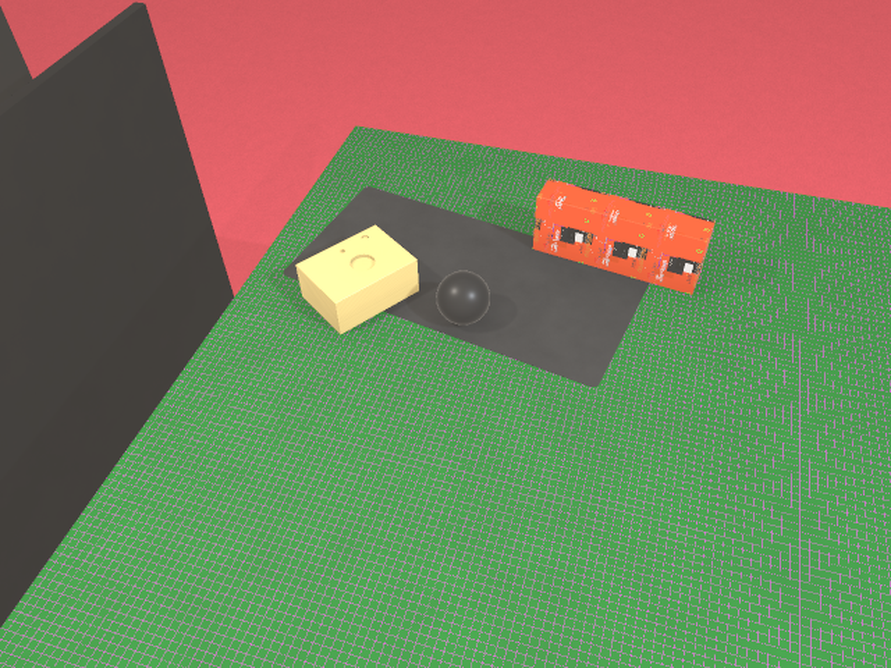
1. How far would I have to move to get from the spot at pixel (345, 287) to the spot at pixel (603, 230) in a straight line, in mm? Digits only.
334
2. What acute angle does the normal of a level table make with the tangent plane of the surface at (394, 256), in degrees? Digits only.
90
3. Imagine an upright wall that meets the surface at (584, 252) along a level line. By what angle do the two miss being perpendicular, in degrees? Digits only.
90
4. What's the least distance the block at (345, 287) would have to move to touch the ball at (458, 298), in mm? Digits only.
42
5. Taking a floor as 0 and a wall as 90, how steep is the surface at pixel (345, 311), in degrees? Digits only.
90
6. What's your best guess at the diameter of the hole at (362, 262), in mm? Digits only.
32
